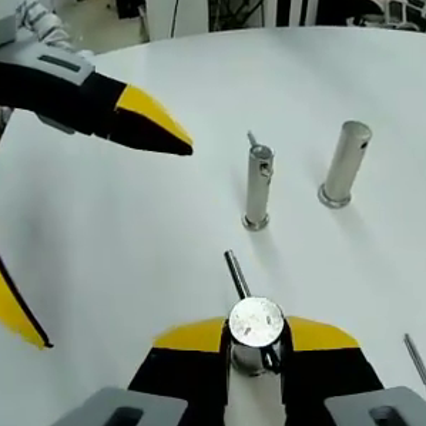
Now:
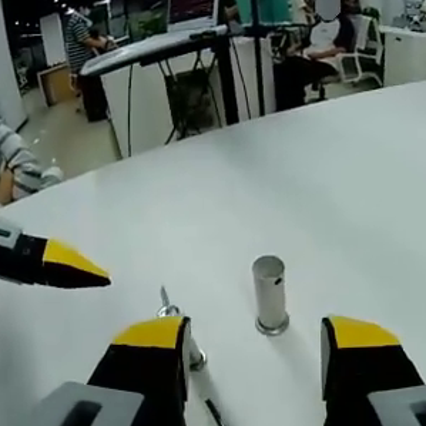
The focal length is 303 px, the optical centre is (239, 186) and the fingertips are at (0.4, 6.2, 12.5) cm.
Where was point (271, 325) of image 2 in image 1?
[335, 197]
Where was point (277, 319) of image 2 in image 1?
[343, 191]
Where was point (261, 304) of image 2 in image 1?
[335, 168]
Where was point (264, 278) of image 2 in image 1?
[352, 138]
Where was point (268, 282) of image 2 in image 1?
[355, 144]
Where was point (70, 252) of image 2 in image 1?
[149, 103]
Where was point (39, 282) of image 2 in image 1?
[98, 134]
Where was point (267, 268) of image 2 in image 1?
[357, 129]
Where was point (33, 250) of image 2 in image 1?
[104, 93]
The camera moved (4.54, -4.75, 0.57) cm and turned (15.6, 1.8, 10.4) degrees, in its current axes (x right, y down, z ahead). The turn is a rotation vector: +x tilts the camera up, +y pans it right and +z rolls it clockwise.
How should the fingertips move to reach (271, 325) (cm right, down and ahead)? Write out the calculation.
Match in image 1: (335, 197)
Lens distortion: noticeable, but triangulation still works here
With the camera's turn undone = (335, 197) rotated by (-15.6, -1.8, -10.4) degrees = (336, 264)
Disparity in x = 336 - 271 = 65 px
Pixels from centre = 336 - 239 = 97 px
Depth = (focal length * move right - pixels from centre * move ahead) / disparity = (303 * 4.54 - 97 * 0.57) / 65 = (1375.62 - 55.29) / 65 = 1320.33 / 65 = 20.3 cm
Right of the camera ≈ 2.3 cm
Down from the camera ≈ 10.1 cm
Offset = (right, down, depth) - fingertips = (2.3, 10.1, 20.3) - (0.4, 6.2, 12.5) = (1.9, 3.9, 7.8) cm
Between the fingers? no
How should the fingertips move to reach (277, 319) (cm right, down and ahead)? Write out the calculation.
Match in image 1: (343, 191)
Lens distortion: noticeable, but triangulation still works here
With the camera's turn undone = (343, 191) rotated by (-15.6, -1.8, -10.4) degrees = (343, 256)
Disparity in x = 343 - 277 = 66 px
Pixels from centre = 343 - 239 = 104 px
Depth = (focal length * move right - pixels from centre * move ahead) / disparity = (303 * 4.54 - 104 * 0.57) / 66 = (1375.62 - 59.28) / 66 = 1316.34 / 66 = 19.9 cm
Right of the camera ≈ 2.7 cm
Down from the camera ≈ 9.5 cm
Offset = (right, down, depth) - fingertips = (2.7, 9.5, 19.9) - (0.4, 6.2, 12.5) = (2.3, 3.3, 7.4) cm
Between the fingers? no
